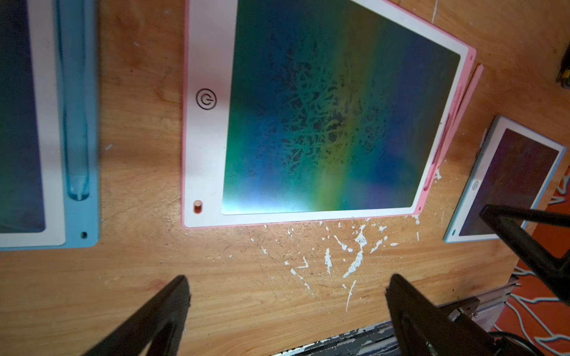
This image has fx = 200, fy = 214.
To be aimed dead at the pink tablet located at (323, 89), I should move in my camera view up.
Counting only the direction the gripper points, the pink tablet is ahead of the jaw tips by 4.5 inches.
To line the gripper up with the pink tablet, it needs to move 1.2 inches to the right.
